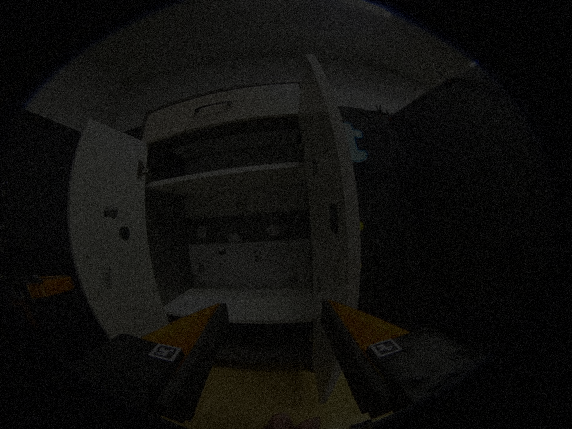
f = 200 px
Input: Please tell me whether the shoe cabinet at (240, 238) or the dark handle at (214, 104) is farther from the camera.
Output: the shoe cabinet
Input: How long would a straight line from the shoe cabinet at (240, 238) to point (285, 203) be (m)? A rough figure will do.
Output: 0.23 metres
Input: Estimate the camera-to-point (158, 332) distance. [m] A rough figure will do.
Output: 0.08 metres
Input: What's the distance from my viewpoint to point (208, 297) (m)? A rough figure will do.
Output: 0.57 metres
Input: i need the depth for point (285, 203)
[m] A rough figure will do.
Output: 0.71 metres
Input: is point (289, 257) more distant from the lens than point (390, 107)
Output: no
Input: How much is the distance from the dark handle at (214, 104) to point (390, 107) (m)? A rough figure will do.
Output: 1.24 metres
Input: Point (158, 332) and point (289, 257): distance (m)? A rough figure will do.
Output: 0.65 metres
